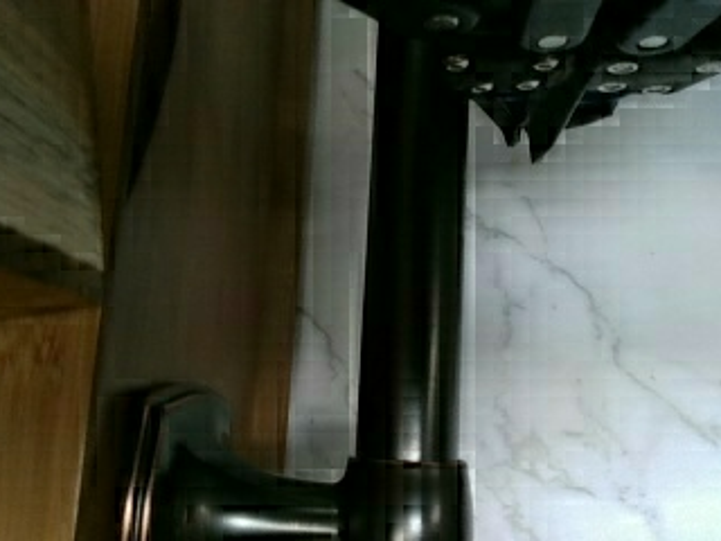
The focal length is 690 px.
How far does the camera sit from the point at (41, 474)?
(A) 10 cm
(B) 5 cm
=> A
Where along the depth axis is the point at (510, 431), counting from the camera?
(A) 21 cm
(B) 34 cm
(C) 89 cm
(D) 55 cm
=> A
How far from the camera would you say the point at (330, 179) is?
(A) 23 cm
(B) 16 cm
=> A
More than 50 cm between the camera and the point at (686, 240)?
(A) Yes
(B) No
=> B
